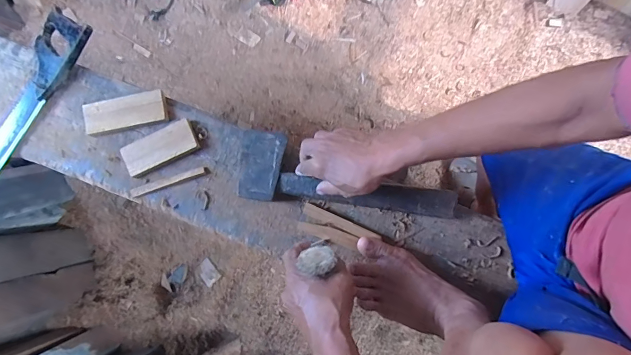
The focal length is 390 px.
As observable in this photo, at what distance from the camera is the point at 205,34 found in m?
1.332

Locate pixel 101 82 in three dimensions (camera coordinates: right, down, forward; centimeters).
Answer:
(-37.3, -16.6, 67.8)

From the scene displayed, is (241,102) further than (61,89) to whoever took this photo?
Yes

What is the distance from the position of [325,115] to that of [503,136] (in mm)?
914

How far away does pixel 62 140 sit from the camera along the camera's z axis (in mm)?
668

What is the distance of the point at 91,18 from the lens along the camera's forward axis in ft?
4.312

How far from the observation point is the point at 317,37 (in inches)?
51.42

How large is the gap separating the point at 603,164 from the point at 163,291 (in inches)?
43.33

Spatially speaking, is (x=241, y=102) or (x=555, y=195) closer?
(x=555, y=195)

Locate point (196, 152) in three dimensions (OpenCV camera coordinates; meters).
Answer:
(-0.197, -0.042, 0.645)

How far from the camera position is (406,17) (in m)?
1.301

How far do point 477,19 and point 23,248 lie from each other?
148.8 centimetres

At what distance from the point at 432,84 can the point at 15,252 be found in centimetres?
126.3

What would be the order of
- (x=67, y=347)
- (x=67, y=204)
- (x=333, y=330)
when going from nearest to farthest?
(x=333, y=330) → (x=67, y=347) → (x=67, y=204)

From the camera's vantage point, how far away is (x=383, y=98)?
1.266 metres

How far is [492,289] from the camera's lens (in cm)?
57.2

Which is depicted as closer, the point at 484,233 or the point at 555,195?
the point at 555,195

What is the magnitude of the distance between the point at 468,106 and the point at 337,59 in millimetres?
923

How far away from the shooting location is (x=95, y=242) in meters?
1.151

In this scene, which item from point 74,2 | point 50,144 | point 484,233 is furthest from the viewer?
point 74,2

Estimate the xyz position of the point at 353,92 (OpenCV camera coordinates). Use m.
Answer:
(0.125, -0.279, 1.280)

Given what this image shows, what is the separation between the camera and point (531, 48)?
1240mm

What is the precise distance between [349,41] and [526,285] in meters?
1.043
